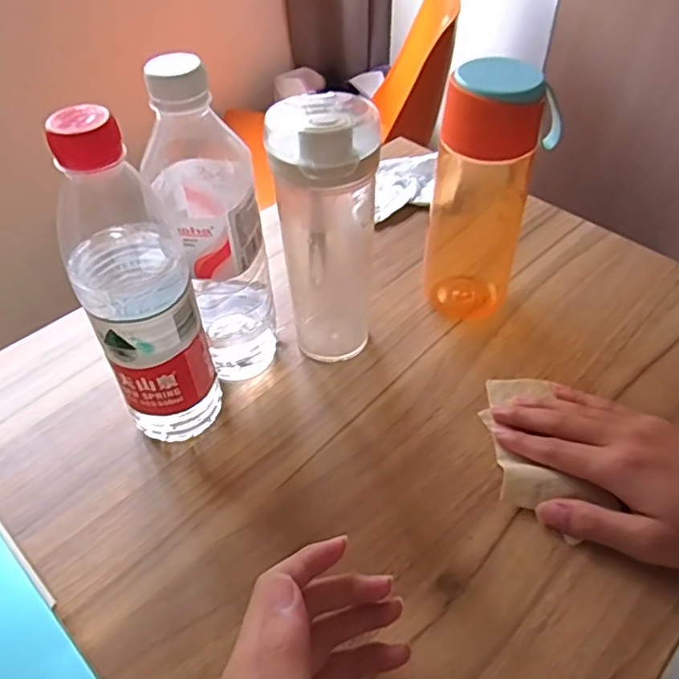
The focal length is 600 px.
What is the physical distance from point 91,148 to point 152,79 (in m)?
0.059

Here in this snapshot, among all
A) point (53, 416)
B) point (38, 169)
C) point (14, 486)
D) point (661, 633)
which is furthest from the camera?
point (38, 169)

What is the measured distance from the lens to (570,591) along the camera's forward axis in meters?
0.347

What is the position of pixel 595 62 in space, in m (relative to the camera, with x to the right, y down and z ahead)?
(0.515, -0.556, 1.206)

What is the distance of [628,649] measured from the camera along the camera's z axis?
0.326m

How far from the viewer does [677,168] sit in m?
1.213

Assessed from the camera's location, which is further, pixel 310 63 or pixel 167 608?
pixel 310 63

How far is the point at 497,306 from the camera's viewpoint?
0.508m

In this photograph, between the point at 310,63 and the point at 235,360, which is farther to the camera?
the point at 310,63

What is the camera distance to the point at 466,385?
454mm

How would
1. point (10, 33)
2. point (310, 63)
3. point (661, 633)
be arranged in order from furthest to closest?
point (310, 63), point (10, 33), point (661, 633)

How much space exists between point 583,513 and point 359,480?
5.46 inches

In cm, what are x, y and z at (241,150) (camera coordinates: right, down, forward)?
(-6.0, -11.5, 36.7)

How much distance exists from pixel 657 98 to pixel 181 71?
1.145 meters

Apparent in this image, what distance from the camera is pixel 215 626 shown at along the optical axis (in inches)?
13.41

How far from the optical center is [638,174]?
50.22 inches

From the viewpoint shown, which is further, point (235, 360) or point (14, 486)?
point (235, 360)

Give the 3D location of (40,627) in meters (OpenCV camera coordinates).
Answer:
(-0.157, 0.151, 0.315)

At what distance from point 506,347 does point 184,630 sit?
12.04 inches

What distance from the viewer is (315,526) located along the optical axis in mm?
378

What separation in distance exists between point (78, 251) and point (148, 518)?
0.174 metres

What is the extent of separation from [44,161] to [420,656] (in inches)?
54.66

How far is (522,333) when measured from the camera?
19.23 inches
